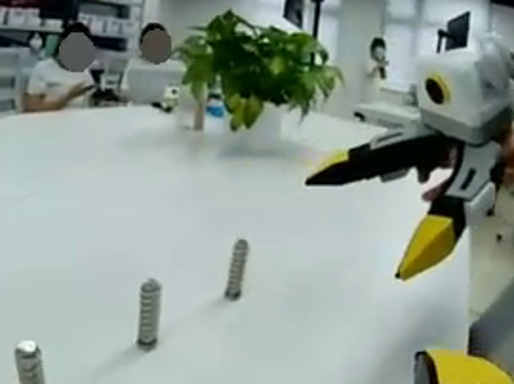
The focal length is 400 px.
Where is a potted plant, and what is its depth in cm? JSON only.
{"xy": [265, 67], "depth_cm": 88.5}
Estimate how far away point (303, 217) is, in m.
0.59
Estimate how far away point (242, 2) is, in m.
5.73
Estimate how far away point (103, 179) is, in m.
0.66
